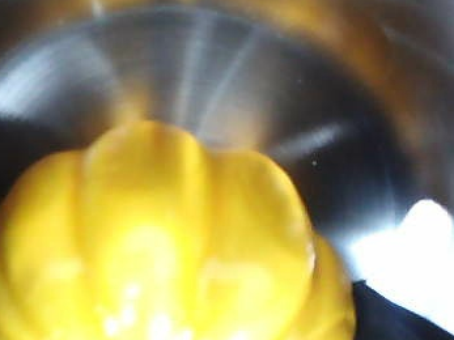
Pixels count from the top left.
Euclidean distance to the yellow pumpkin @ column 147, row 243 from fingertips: 40 mm.
